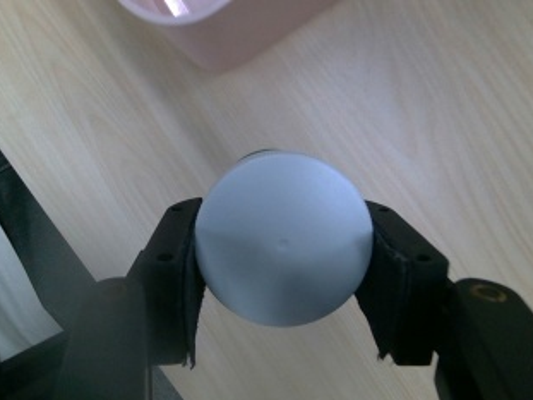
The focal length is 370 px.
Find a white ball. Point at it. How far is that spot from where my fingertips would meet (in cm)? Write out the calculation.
Where the fingertips would meet: at (272, 227), depth ≈ 11.2 cm
White ball: at (283, 249), depth ≈ 8.4 cm
Forward = object depth − fingertip depth = 8.4 − 11.2 = -2.8 cm
Right of the fingertips ≈ 0.0 cm
Down from the fingertips ≈ 0.3 cm
Distance = √(forward² + right² + down²) = √((-2.8)² + 0.0² + 0.3²) = 2.8 cm
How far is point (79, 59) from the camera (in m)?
0.251
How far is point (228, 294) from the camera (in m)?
0.087
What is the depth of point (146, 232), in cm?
26.9
